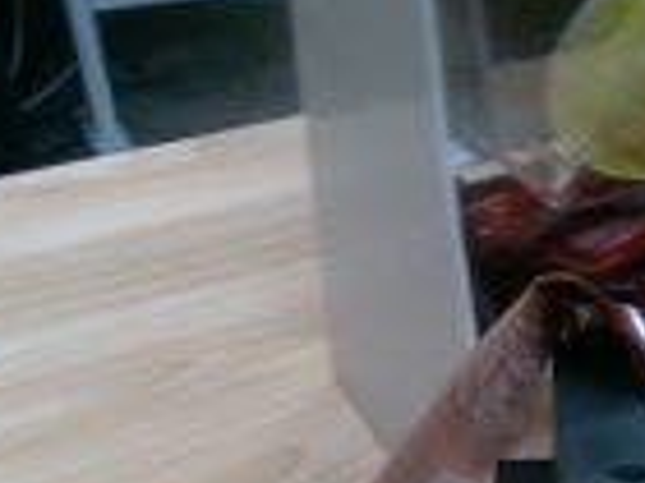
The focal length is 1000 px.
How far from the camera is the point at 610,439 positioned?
3.42 inches

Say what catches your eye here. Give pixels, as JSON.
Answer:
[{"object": "red sauce packet", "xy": [472, 425]}]

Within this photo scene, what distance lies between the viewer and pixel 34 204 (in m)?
0.485

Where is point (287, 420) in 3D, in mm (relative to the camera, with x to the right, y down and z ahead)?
(-11, 62, 348)

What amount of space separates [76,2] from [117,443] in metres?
1.520

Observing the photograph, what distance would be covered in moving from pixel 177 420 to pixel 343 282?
78mm

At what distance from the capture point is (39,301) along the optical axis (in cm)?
42.2

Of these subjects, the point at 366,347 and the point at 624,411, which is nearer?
the point at 624,411

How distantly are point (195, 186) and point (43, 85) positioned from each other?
1.471 meters

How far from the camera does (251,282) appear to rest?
42.2cm

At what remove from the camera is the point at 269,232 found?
453mm

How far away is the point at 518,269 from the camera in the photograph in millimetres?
238

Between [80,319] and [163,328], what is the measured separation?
32mm

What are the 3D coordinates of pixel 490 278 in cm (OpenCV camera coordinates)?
(4.1, 0.9, 24.1)

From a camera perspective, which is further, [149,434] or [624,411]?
[149,434]

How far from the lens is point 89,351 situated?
391mm

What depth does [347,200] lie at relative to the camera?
0.297 metres

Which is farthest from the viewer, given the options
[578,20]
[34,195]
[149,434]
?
[34,195]
